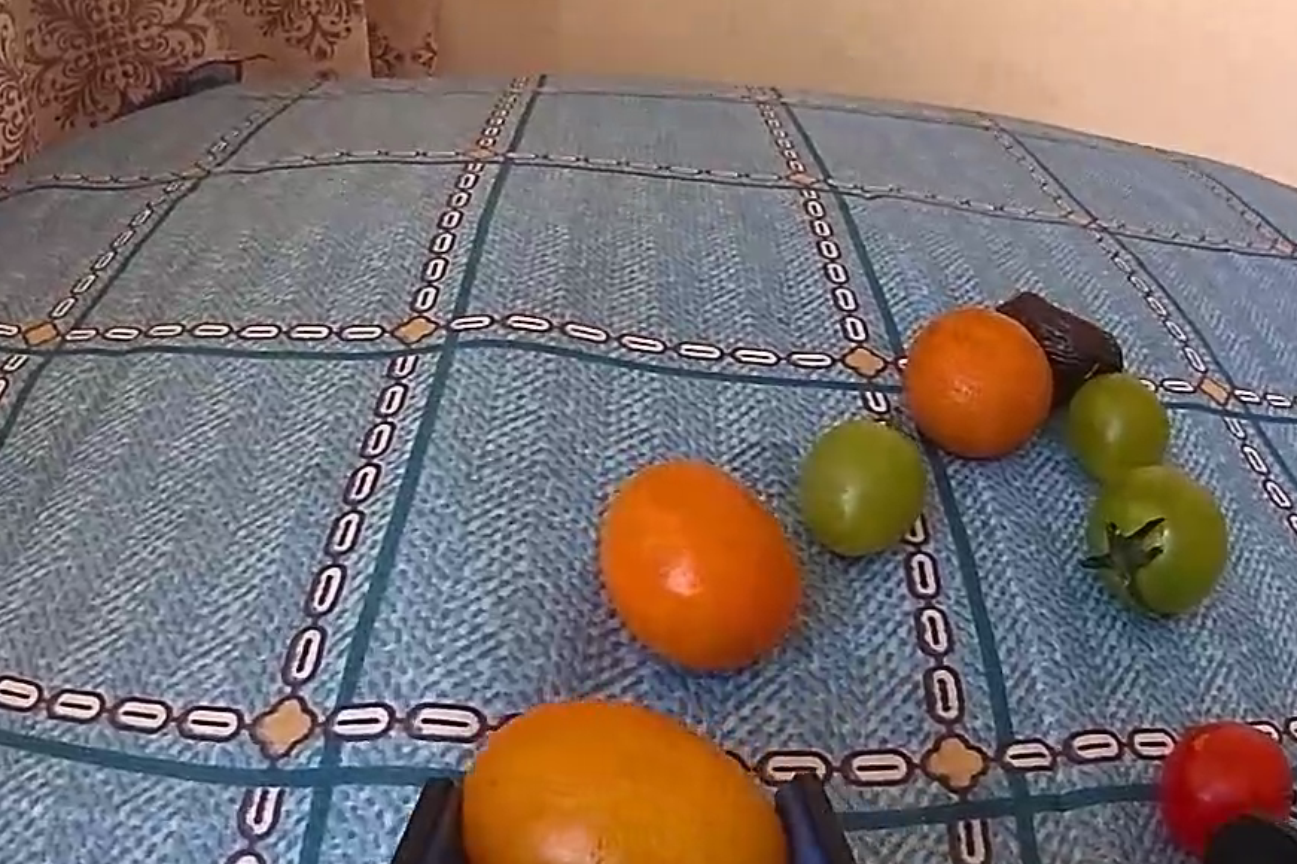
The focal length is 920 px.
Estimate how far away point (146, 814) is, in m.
0.143
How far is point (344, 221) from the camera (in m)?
0.293
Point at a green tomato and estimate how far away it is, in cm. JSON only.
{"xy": [867, 480], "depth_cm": 18.8}
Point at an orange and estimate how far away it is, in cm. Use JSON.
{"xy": [618, 836], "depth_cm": 10.3}
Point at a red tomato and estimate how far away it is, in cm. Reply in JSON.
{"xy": [1223, 776], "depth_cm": 13.8}
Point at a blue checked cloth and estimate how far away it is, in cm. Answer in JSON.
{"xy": [188, 514], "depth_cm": 19.5}
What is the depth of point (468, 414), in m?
0.219
